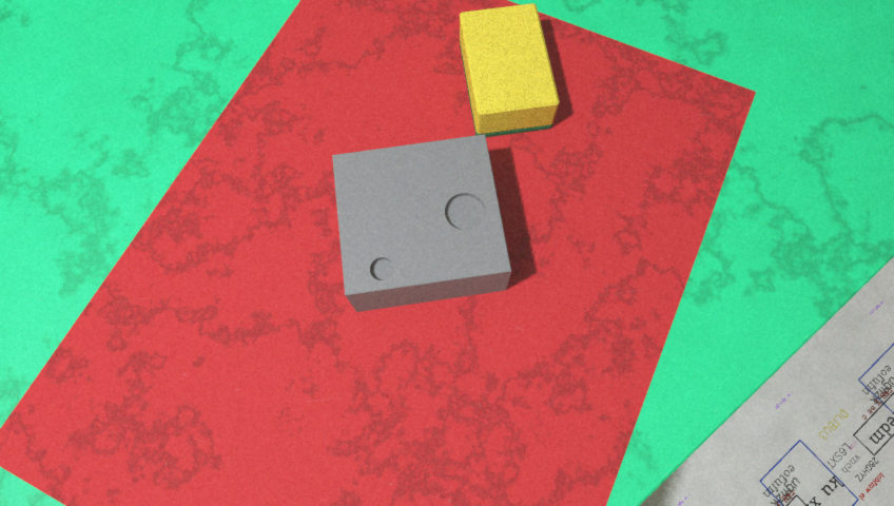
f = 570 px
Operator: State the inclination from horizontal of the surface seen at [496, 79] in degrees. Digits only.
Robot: 0
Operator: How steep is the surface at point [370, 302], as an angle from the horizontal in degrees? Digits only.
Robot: 90
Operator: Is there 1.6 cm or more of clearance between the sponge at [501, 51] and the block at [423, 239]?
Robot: yes
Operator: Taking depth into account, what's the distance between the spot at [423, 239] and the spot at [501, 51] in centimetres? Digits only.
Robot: 18.0
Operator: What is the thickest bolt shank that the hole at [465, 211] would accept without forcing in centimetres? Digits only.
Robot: 2.9
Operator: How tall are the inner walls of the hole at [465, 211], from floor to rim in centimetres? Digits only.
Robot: 0.5
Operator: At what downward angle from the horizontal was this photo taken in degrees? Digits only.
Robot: 71
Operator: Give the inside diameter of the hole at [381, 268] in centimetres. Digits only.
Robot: 1.7
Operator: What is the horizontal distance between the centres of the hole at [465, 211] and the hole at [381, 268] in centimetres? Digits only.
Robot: 7.2
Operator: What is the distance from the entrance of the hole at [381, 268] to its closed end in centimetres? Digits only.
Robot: 0.5
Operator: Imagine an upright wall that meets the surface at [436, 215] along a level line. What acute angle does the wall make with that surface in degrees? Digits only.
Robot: 90
